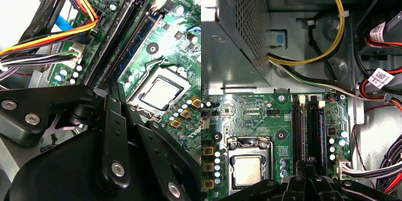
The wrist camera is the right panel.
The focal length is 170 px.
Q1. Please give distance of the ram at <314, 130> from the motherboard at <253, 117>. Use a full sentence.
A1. The distance of the ram at <314, 130> from the motherboard at <253, 117> is about 0.072 m.

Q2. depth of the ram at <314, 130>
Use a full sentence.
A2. Relative to the camera, the ram at <314, 130> sits at a depth of 0.186 m.

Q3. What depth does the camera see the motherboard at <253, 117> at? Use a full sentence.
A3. The distance between the lens and the motherboard at <253, 117> is 0.193 m.

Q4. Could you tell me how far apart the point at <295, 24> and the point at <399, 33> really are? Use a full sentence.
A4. The point at <295, 24> and the point at <399, 33> are 0.120 m apart.

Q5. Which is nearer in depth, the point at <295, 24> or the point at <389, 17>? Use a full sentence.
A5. Checking the point at <295, 24> against the point at <389, 17>, the one with less depth is the point at <389, 17>.

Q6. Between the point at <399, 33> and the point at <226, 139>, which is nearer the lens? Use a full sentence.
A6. In the depth comparison of the point at <226, 139> and the point at <399, 33>, the closer one is the point at <399, 33>.

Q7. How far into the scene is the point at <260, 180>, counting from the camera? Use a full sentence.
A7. The camera is separated from the point at <260, 180> by 0.182 m.

